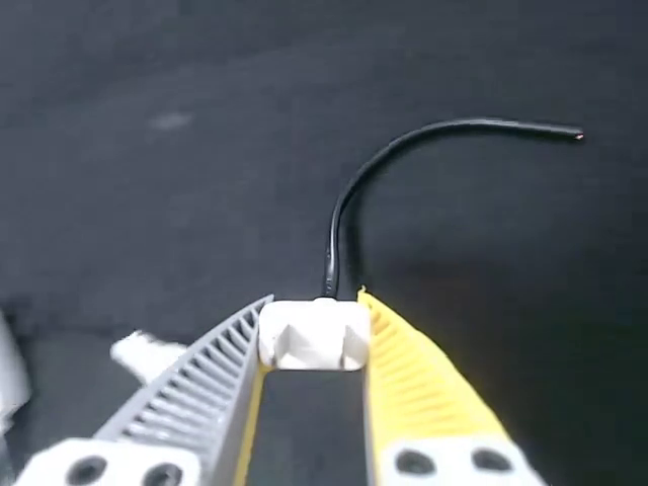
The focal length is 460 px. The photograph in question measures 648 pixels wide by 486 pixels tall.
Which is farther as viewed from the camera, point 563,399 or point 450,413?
point 563,399

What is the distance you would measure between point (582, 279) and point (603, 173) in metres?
0.033

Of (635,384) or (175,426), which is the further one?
(635,384)

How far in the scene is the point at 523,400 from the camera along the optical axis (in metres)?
0.139

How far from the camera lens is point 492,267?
0.147m

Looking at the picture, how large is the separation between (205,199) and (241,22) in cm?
7.4

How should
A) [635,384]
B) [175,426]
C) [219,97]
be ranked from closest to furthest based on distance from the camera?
1. [175,426]
2. [635,384]
3. [219,97]

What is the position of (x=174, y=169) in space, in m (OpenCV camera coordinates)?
(-0.057, -0.028, 0.190)

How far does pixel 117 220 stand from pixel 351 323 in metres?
0.131

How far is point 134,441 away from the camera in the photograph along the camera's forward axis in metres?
0.077

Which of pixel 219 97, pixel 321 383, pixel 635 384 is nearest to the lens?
pixel 635 384

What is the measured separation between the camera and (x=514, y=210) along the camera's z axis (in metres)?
0.147

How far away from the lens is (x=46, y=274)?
206mm

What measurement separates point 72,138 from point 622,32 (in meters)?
0.218

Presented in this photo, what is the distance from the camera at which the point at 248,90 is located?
0.183 metres

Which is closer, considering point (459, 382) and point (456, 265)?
point (459, 382)

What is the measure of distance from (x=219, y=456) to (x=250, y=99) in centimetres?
14.1

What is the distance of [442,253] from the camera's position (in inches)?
6.00

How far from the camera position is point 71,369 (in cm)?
19.5

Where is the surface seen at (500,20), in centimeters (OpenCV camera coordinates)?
(6.3, -7.3, 15.6)

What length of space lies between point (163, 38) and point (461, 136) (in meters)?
0.134

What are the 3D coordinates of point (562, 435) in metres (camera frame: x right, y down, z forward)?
(0.073, 0.058, 0.135)

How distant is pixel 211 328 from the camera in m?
0.176
